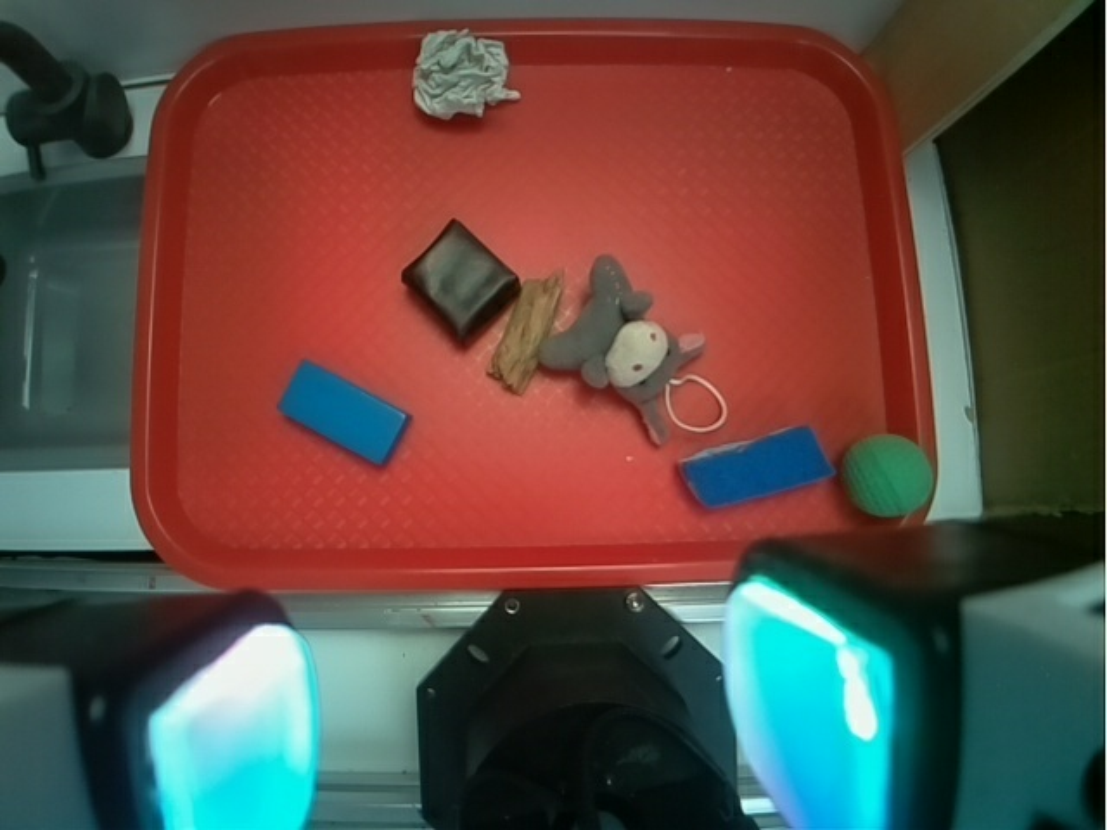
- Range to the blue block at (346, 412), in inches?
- 11 inches.
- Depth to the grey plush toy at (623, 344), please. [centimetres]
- 27 centimetres.
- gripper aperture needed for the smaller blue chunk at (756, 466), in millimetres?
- 28 millimetres.
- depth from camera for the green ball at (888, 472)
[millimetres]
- 258 millimetres.
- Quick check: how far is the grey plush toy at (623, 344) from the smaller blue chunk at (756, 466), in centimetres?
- 9 centimetres.
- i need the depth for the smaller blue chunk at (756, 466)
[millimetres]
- 274 millimetres.
